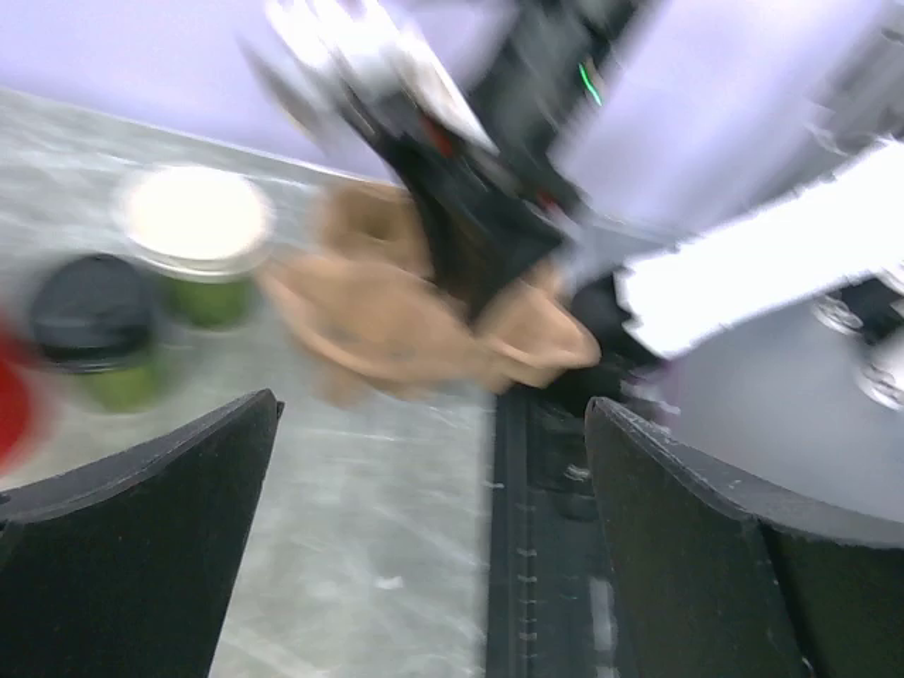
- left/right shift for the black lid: 22.1 cm to the left
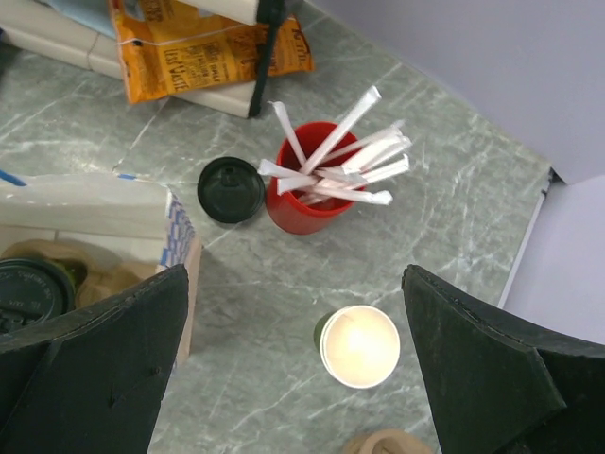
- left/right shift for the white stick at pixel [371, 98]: 6.4 cm to the right
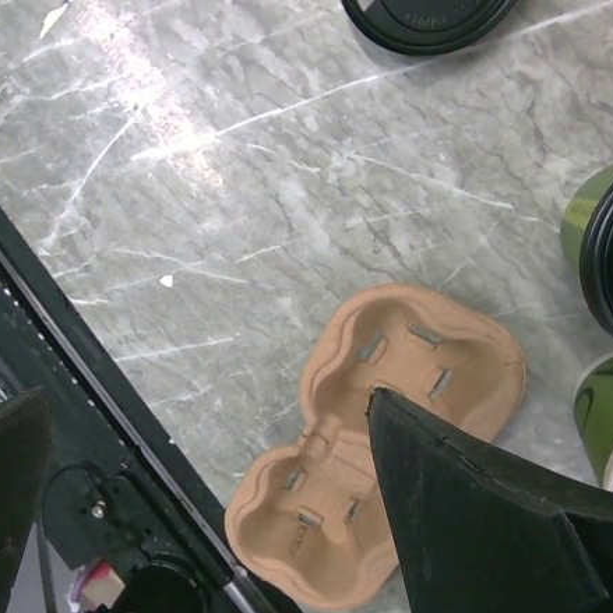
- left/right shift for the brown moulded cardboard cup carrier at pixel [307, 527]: 5.9 cm to the right
